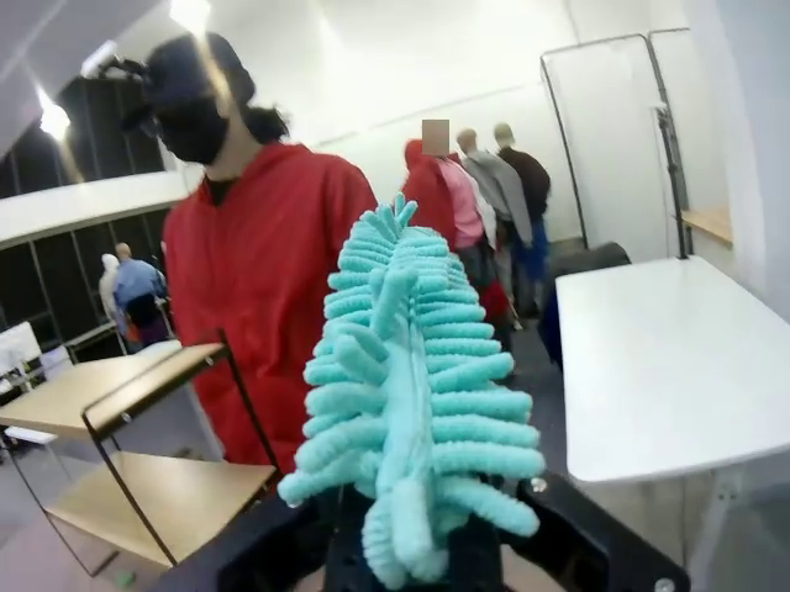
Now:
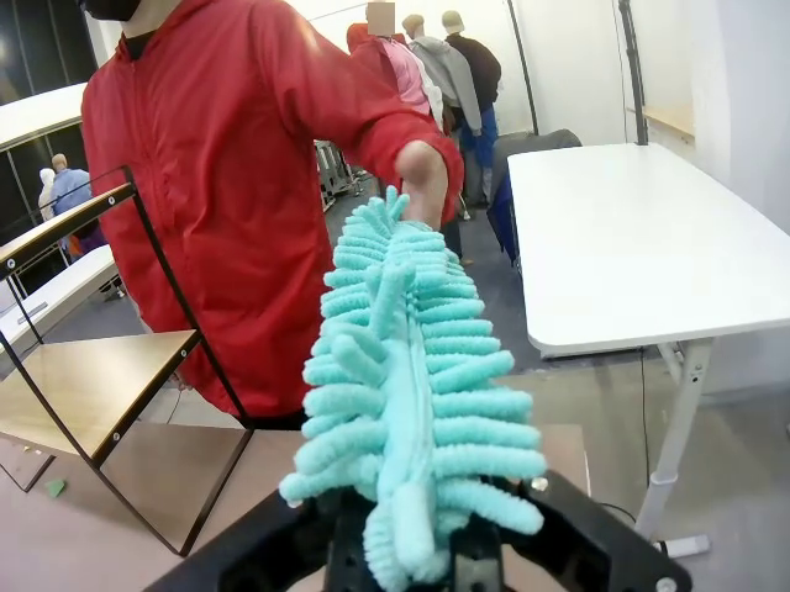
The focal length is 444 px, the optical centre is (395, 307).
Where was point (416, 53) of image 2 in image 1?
[470, 171]
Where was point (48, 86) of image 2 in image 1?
[114, 173]
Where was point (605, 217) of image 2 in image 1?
[645, 346]
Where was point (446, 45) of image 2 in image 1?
[498, 159]
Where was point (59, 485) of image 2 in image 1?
[128, 576]
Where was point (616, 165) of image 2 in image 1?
[658, 286]
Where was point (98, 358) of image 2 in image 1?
[179, 478]
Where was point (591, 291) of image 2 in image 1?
[626, 427]
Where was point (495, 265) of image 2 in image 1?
[545, 376]
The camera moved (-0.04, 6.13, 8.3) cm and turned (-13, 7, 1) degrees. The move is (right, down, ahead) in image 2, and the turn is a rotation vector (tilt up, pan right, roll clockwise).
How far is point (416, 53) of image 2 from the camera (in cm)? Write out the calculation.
Same point in image 1: (470, 171)
Lens distortion: too large to triangulate
Depth by eye ≈ 257.8 cm
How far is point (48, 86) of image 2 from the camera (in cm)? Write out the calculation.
Same point in image 1: (114, 173)
Lens distortion: too large to triangulate
Depth by eye ≈ 464.6 cm
